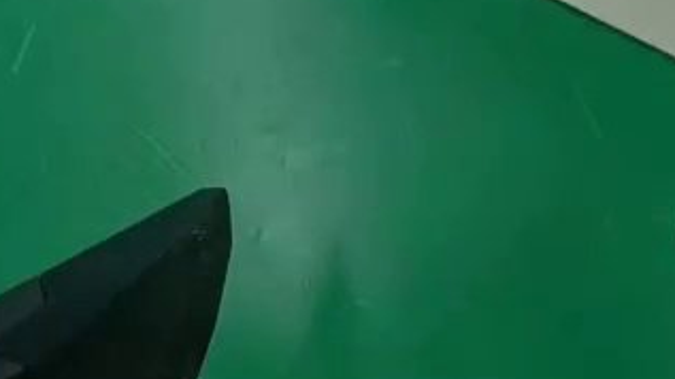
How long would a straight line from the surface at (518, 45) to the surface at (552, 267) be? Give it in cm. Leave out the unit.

6.3

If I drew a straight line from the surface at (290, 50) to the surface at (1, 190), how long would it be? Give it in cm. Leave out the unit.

8.7

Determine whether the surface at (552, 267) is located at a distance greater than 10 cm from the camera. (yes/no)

yes

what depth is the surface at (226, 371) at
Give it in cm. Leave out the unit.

18.6

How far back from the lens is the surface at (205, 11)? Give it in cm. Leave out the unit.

20.3

